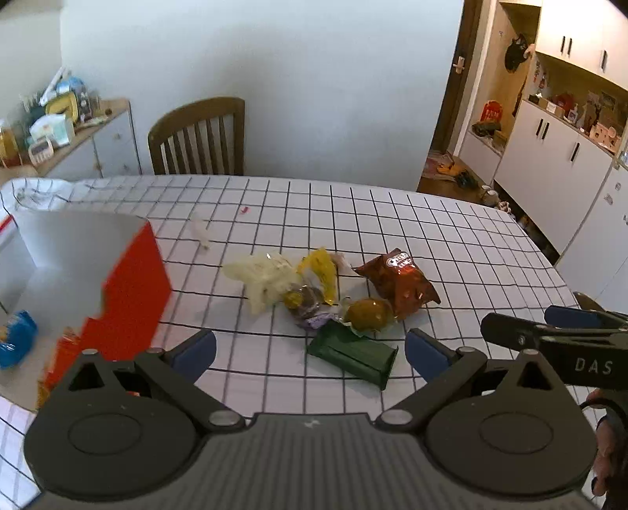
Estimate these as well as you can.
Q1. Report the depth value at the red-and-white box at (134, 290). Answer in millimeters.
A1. 239

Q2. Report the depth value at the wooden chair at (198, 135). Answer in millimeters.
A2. 921

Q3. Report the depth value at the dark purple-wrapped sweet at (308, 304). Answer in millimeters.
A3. 309

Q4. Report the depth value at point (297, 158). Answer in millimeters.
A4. 1180

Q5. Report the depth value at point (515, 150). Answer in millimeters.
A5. 1807

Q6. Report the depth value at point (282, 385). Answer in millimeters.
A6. 267

